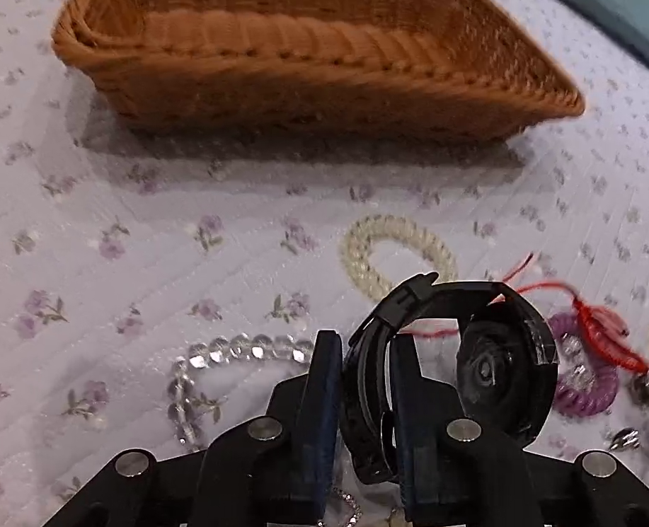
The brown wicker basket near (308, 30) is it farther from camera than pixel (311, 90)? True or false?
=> true
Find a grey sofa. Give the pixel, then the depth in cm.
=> The camera can't see the grey sofa from here.
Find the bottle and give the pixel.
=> This image doesn't seem to have a bottle in it.
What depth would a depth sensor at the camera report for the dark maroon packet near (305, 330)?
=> I can't answer that: there isn't a dark maroon packet in the photo.
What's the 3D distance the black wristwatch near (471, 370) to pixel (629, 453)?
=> 10.6 cm
